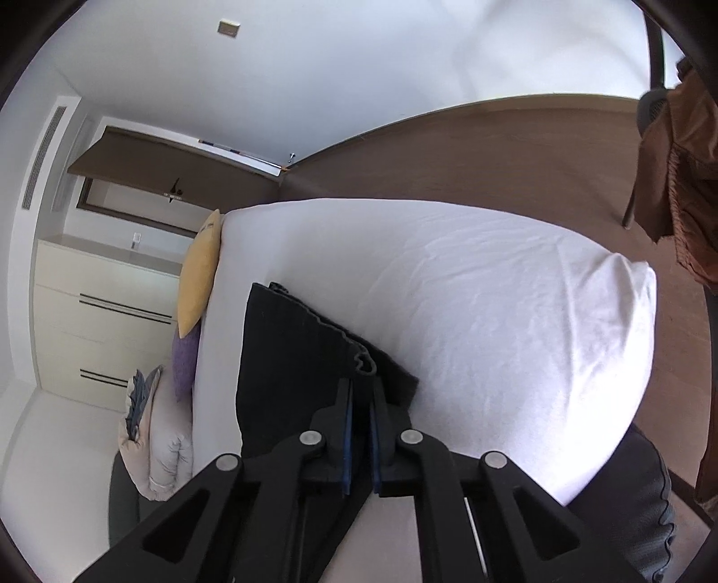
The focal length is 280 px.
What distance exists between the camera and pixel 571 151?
21.62 inches

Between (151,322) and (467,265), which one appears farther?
(151,322)

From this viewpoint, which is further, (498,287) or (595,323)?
(498,287)

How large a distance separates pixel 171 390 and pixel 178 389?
176 millimetres

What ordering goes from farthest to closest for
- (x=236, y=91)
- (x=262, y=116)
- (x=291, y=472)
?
(x=262, y=116) → (x=236, y=91) → (x=291, y=472)

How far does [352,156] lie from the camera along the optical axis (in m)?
1.651

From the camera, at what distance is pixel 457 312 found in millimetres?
121

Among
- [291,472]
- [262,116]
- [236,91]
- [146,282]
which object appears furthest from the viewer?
[146,282]

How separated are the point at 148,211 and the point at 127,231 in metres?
0.352

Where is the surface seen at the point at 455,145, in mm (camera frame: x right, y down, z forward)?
(396, -692, 947)

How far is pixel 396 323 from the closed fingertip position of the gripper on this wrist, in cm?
4.0

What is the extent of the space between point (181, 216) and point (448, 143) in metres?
3.009

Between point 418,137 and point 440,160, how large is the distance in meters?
0.261

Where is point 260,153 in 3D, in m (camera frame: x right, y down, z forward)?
(-1.054, -1.702, 2.470)

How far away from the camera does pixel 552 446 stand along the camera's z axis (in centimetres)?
7.7

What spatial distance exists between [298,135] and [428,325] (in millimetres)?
2313

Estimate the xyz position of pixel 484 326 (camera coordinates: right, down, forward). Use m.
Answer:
(0.053, 0.005, 0.109)

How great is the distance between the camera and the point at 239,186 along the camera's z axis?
2503 mm

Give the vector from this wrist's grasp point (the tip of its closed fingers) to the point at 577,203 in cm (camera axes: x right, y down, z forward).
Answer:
(60.5, -34.3, 42.1)

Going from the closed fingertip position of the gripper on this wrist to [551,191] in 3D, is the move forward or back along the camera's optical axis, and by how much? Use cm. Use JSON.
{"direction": "forward", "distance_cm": 49.1}

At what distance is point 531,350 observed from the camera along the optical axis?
92 millimetres

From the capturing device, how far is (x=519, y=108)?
691 mm

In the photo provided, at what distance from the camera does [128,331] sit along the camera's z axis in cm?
202.1

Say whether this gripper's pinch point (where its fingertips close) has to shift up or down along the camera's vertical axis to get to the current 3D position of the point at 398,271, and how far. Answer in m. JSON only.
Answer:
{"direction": "up", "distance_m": 0.060}

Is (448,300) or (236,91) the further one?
(236,91)

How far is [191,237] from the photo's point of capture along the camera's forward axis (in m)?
2.701
